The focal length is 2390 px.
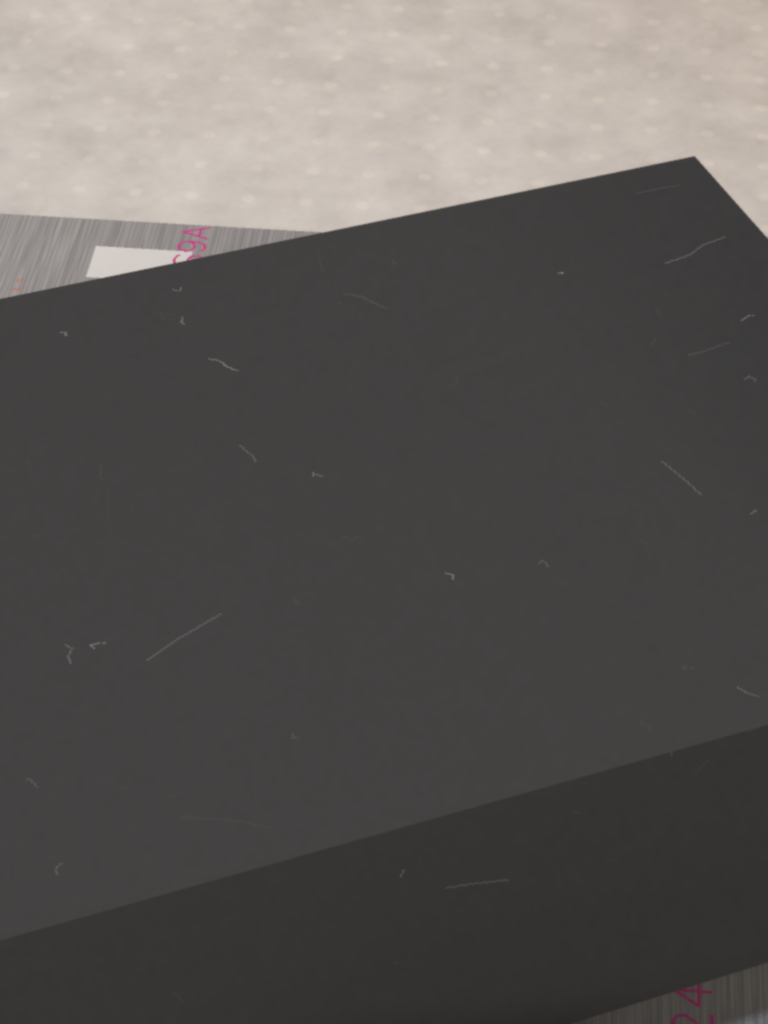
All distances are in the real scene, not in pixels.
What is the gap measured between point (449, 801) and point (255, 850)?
38mm

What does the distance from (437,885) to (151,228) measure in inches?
13.06

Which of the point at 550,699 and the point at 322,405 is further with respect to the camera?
the point at 322,405

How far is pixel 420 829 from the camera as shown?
0.453 m

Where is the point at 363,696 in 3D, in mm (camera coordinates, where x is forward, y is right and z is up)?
(476, -4, -37)

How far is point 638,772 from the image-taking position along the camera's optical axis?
46.7 centimetres

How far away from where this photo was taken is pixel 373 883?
0.458 metres

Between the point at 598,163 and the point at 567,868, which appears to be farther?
the point at 598,163

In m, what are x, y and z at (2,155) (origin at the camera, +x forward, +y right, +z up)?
(2.241, -0.357, 0.334)

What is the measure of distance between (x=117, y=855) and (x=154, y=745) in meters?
0.029

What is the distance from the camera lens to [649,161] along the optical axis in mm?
2241

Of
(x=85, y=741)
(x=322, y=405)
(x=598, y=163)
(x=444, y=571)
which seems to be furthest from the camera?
(x=598, y=163)

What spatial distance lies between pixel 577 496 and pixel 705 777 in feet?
0.253

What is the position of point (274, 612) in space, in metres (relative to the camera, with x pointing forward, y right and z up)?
(0.495, -0.023, -0.021)

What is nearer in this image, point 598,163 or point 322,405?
point 322,405

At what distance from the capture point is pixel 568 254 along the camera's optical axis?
59.5 centimetres

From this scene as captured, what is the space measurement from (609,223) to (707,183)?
3.3cm

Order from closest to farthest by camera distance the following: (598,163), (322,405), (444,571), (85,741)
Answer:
1. (85,741)
2. (444,571)
3. (322,405)
4. (598,163)

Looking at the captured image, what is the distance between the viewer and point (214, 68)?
2.365 metres

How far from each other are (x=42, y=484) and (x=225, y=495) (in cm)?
4.1

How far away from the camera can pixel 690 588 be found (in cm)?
50.1

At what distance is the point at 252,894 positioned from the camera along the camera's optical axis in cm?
44.7

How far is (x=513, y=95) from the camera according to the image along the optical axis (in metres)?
2.330
